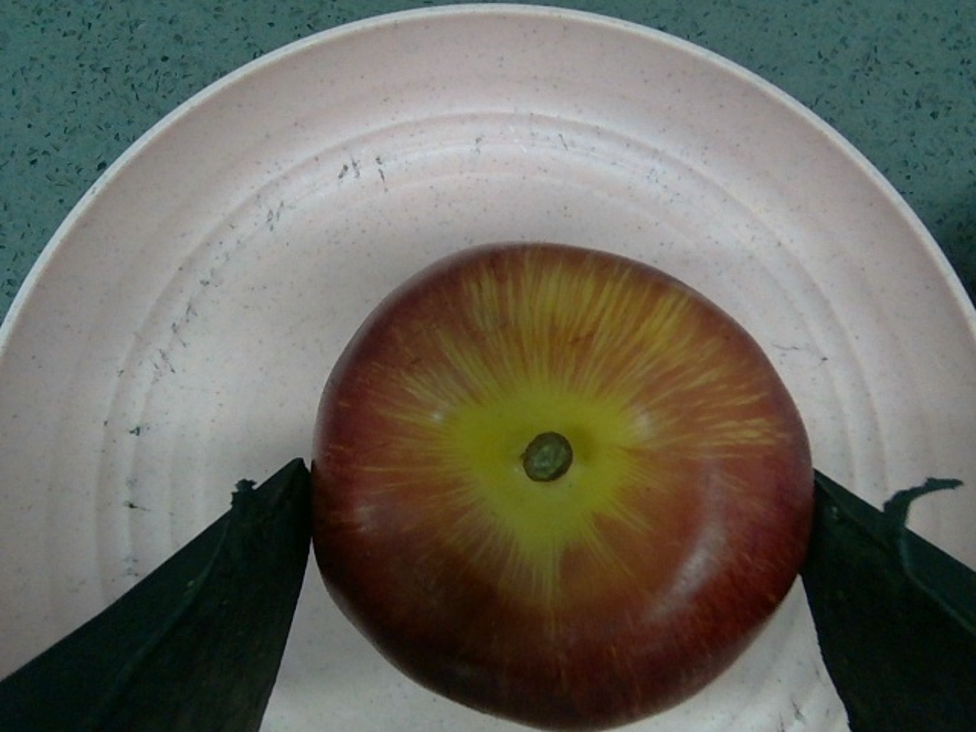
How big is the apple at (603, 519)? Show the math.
Actual size ≈ 7.1 cm
Endpoints: (349, 343), (760, 628)
Size in the image = sqrt((760 - 349)^2 + (628 - 343)^2) = 500 px
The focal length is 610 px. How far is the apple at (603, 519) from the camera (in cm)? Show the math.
Depth = focal length * actual size / size in the image = 610 * 7.1 / 500 = 8.7 cm
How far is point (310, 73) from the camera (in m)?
0.147
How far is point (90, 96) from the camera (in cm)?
17.5
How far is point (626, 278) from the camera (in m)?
0.086
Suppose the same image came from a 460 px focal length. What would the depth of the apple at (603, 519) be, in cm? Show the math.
Depth = focal length * actual size / size in the image = 460 * 7.1 / 500 = 6.5 cm
